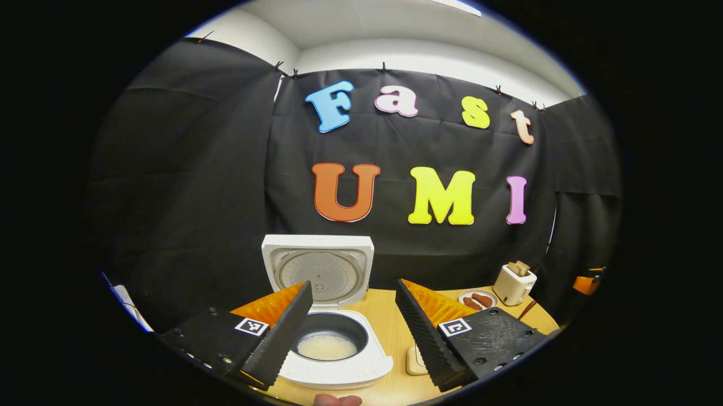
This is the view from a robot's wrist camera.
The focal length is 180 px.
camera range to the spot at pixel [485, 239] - 728 mm
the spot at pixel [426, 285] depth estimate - 788 mm
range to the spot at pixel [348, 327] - 377 mm
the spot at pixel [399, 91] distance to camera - 792 mm
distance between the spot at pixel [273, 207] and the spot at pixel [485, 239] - 1120 mm
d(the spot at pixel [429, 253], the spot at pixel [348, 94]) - 1049 mm
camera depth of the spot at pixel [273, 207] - 892 mm
